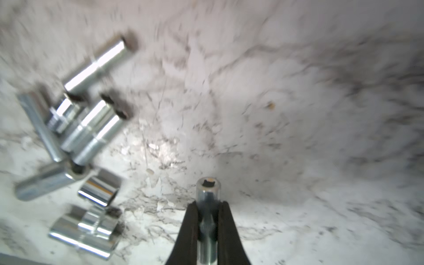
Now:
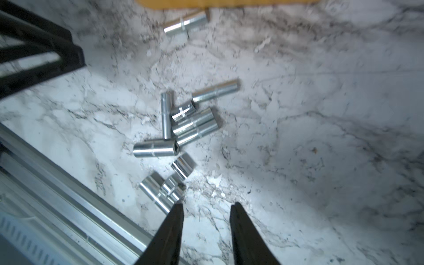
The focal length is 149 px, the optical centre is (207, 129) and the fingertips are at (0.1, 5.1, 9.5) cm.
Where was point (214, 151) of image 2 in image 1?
[138, 153]
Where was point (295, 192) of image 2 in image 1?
[260, 170]
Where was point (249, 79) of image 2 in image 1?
[146, 26]
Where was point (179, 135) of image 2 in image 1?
[73, 149]
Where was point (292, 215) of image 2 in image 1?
[263, 199]
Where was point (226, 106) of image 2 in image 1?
[129, 81]
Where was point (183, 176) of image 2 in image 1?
[100, 204]
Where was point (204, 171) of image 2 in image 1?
[135, 184]
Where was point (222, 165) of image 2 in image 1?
[156, 168]
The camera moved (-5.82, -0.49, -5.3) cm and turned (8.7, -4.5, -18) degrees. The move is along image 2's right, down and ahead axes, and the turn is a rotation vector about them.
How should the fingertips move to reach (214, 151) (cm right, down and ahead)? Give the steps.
Match in image 1: (138, 153)
Lens distortion: small
Without the rotation = (138, 153) rotated by (-8.7, 4.5, 18) degrees = (143, 154)
Parallax in x = 143 − 214 = -71 px
Pixels from centre = 143 − 207 = -64 px
Depth = (focal length × move right − pixels from centre × move ahead) ÷ parallax = (149 × (-5.82) − (-64) × (-5.3)) ÷ (-71) = (-867.18 − 339.2) ÷ (-71) = -1206.38 ÷ (-71) = 17.0 cm
Right of the camera = (x − centre x) × depth ÷ focal length = (214 − 207) × 17.0 ÷ 149 = 0.8 cm
Down from the camera = (y − centre y) × depth ÷ focal length = (151 − 129) × 17.0 ÷ 149 = 2.5 cm
Offset = (right, down, depth) − fingertips = (0.8, 2.5, 17.0) − (0.1, 5.1, 9.5) = (0.7, -2.6, 7.5) cm
Would closing now pinch that exact spot? no
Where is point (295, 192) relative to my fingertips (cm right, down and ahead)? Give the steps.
Match in image 1: (260, 170)
Lens distortion: small
Without the rotation = (260, 170) rotated by (-8.7, 4.5, 18) degrees = (257, 215)
Parallax in x = 257 − 295 = -38 px
Pixels from centre = 257 − 207 = 50 px
Depth = (focal length × move right − pixels from centre × move ahead) ÷ parallax = (149 × (-5.82) − 50 × (-5.3)) ÷ (-38) = (-867.18 − (-265)) ÷ (-38) = -602.18 ÷ (-38) = 15.8 cm
Right of the camera ≈ 9.4 cm
Down from the camera ≈ 6.3 cm
Offset = (right, down, depth) − fingertips = (9.4, 6.3, 15.8) − (0.1, 5.1, 9.5) = (9.3, 1.2, 6.3) cm
Would closing now pinch that exact spot? no
